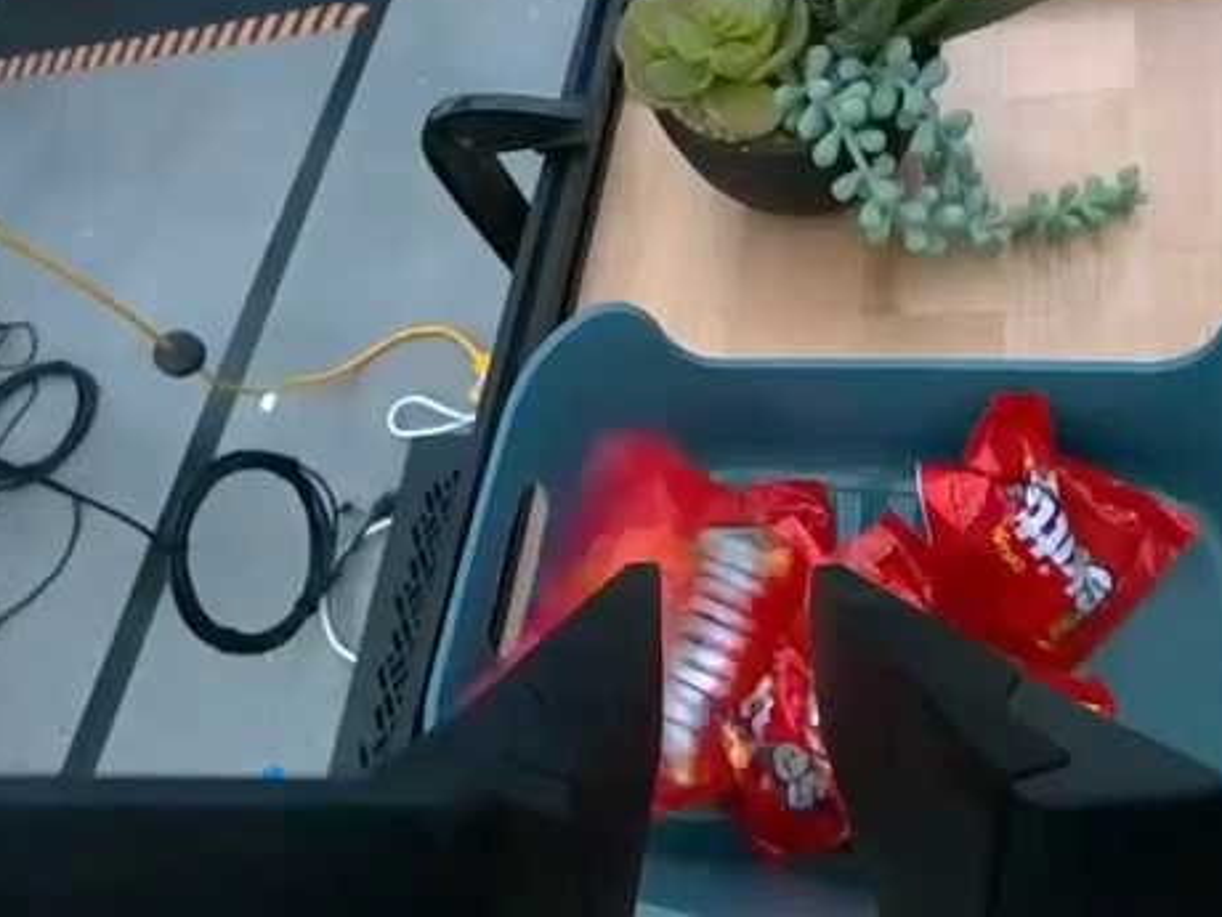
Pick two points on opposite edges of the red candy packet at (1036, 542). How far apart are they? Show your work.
Actual size ≈ 6.0 cm
Endpoints: (938, 465), (1128, 614)
Apparent size = √((1128 − 938)² + (614 − 465)²) = 241 px
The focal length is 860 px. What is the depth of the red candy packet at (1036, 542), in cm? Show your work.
Depth = focal length × actual size ÷ apparent size = 860 × 6.0 ÷ 241 = 21.4 cm
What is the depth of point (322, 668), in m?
1.300
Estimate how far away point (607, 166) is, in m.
0.359
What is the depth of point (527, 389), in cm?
22.6
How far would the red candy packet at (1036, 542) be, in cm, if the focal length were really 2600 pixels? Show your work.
Depth = focal length × actual size ÷ apparent size = 2600 × 6.0 ÷ 241 = 64.7 cm
